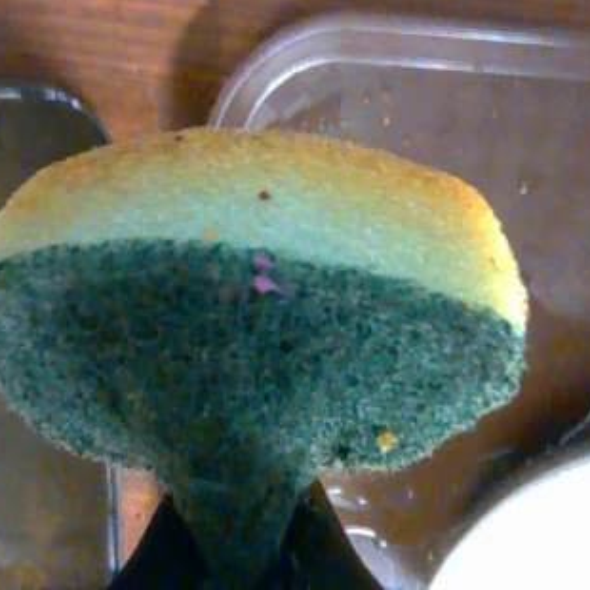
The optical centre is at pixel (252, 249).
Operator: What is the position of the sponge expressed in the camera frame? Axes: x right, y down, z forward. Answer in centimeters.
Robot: (-0.1, 0.6, 6.7)
